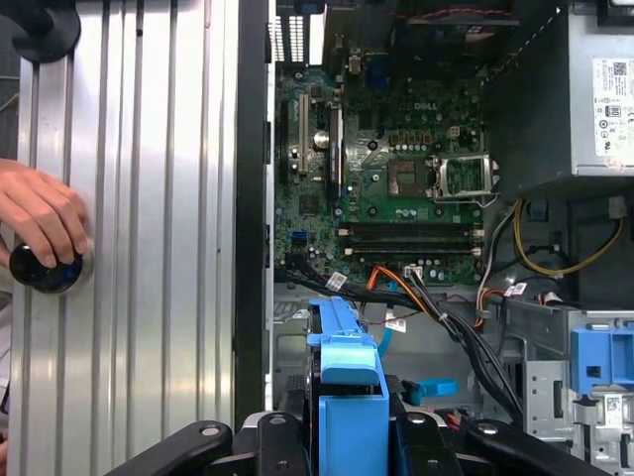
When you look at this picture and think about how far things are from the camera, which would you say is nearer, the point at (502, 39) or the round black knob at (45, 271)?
point at (502, 39)

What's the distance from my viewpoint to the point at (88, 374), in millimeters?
446

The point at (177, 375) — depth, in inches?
18

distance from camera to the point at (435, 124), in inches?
18

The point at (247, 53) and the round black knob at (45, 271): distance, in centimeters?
30

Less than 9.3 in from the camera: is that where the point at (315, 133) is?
no

